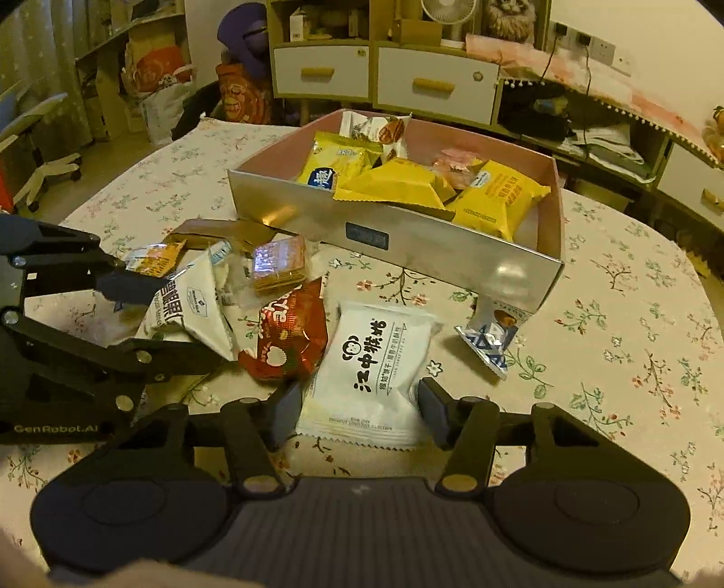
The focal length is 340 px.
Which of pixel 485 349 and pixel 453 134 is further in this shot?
pixel 453 134

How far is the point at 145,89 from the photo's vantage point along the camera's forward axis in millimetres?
1107

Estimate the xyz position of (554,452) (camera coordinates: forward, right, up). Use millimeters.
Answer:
(61, 43, -32)

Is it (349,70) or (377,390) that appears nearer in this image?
(377,390)

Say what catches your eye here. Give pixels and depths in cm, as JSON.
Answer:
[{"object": "small blue-and-silver packet", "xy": [491, 337], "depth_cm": 16.9}]

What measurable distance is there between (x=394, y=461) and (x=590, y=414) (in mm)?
118

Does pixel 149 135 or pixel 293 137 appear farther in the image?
pixel 149 135

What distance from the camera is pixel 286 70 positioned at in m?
0.944

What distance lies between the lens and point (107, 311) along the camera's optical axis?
0.679 feet

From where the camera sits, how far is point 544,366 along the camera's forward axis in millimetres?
177

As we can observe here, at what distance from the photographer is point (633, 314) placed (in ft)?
0.668

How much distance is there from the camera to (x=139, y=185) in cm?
34.9

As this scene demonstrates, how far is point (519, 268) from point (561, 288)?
0.068 meters

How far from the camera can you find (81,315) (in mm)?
204

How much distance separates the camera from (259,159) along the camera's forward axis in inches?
10.48

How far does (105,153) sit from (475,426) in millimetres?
2264

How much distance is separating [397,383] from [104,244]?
1.042 ft

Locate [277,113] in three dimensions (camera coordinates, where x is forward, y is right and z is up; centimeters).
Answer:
(120.0, -33.9, 80.4)
